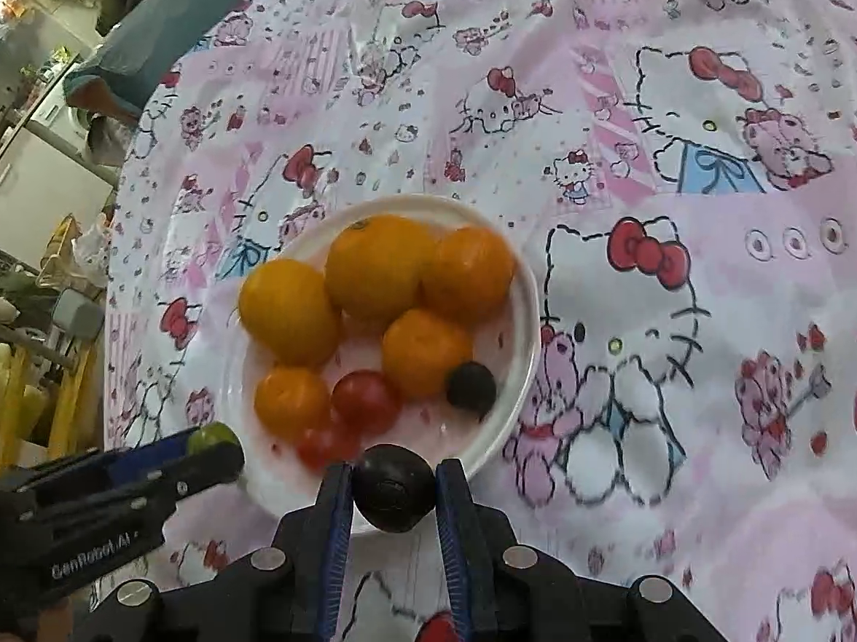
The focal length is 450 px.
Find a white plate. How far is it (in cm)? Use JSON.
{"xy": [506, 344], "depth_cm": 20.8}
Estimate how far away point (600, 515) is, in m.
0.159
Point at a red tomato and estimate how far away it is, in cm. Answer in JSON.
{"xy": [365, 399], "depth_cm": 22.0}
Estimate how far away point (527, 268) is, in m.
0.203
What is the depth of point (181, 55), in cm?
43.8
